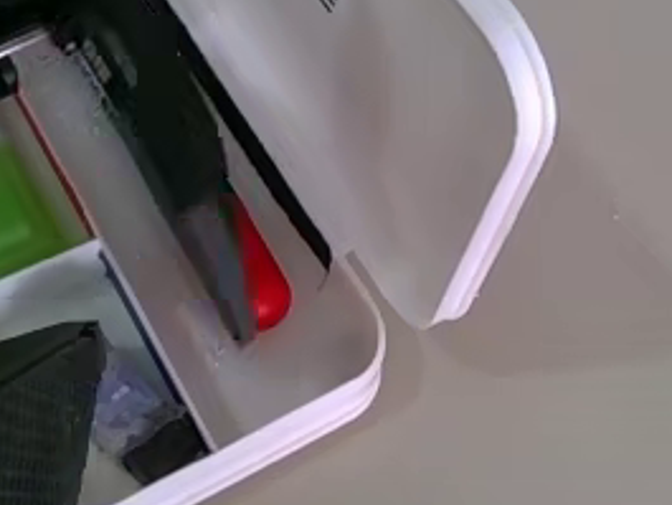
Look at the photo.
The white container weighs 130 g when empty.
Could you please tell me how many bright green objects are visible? One
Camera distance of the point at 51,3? Around 269 millimeters
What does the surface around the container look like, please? A plain, smooth greyish-beige surface
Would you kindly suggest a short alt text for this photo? Open white divided box holding assorted items
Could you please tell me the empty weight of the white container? 130 g
